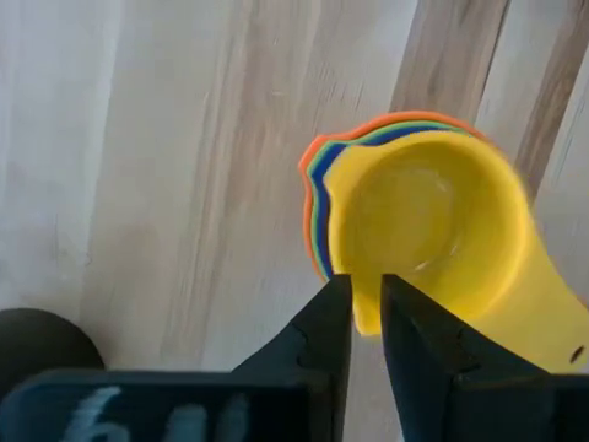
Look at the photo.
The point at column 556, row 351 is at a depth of 15.3 centimeters.
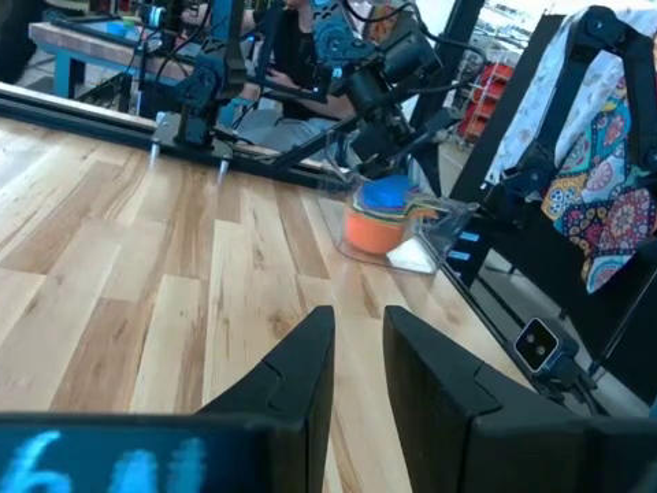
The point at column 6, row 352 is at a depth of 28.2 centimeters.
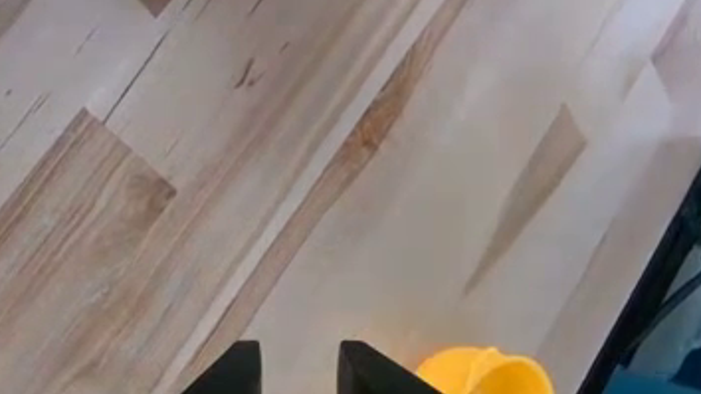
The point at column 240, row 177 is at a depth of 24.0 centimeters.
